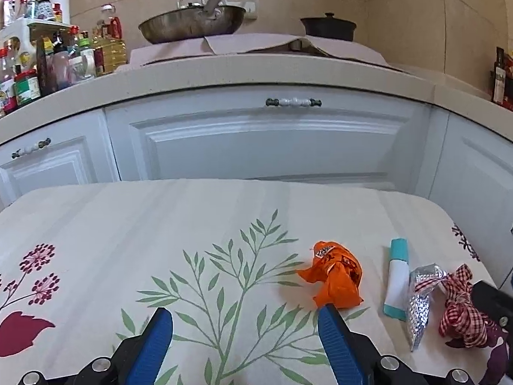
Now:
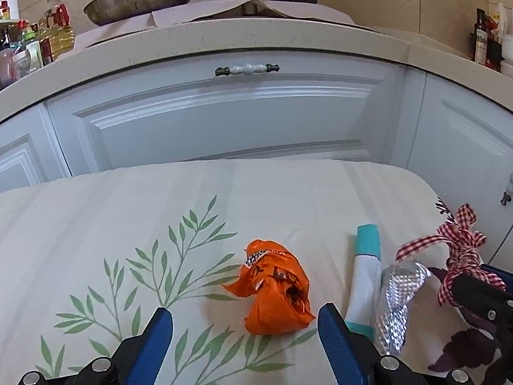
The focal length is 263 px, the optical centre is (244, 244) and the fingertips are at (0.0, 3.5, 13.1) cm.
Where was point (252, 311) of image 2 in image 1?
[322, 289]
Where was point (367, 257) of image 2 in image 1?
[400, 261]
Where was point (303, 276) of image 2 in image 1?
[359, 266]
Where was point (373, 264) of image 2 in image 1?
[404, 267]
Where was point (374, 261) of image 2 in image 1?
[404, 265]
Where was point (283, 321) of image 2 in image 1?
[346, 296]
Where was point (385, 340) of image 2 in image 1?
[415, 323]
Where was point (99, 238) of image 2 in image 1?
[175, 234]
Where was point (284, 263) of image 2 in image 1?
[347, 254]
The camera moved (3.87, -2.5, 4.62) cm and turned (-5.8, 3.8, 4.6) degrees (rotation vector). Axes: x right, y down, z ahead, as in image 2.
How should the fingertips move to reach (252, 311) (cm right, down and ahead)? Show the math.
In image 1: (322, 289)
Lens distortion: small
With the camera's turn undone = (322, 289) rotated by (5.8, -3.8, -4.6) degrees = (305, 256)
Shift in y = 256 - 311 = -55 px
Pixels from centre = 256 - 244 = 12 px
Depth = (focal length · move down - pixels from centre · move ahead) / shift = (263 · (-2.5) - 12 · 4.62) / (-55) = (-657.5 - 55.44) / (-55) = -712.94 / (-55) = 13.0 cm
Right of the camera = (x - centre x) · depth / focal length = (252 - 244) · 13.0 / 263 = 0.4 cm
Down from the camera = (y - centre y) · depth / focal length = (311 - 244) · 13.0 / 263 = 3.3 cm
From the fingertips = (right, down, depth) - fingertips = (0.4, 3.3, 13.0) - (0.0, 3.5, 13.1) = (0.4, -0.2, -0.1) cm
Is that point where the fingertips would close? yes
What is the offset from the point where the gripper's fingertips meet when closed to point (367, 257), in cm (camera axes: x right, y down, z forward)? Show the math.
In image 1: (400, 261)
Lens distortion: large, but it mostly cancels out here
With the camera's turn undone = (400, 261) rotated by (5.8, -3.8, -4.6) degrees = (377, 223)
Shift in y = 223 - 257 = -34 px
Pixels from centre = 223 - 244 = -21 px
Depth = (focal length · move down - pixels from centre · move ahead) / shift = (263 · (-2.5) - (-21) · 4.62) / (-34) = (-657.5 - (-97.02)) / (-34) = -560.48 / (-34) = 16.5 cm
Right of the camera ≈ 8.4 cm
Down from the camera ≈ 0.8 cm
From the fingertips = (right, down, depth) - fingertips = (8.4, 0.8, 16.5) - (0.0, 3.5, 13.1) = (8.4, -2.7, 3.4) cm
Is that point where the fingertips would close? no
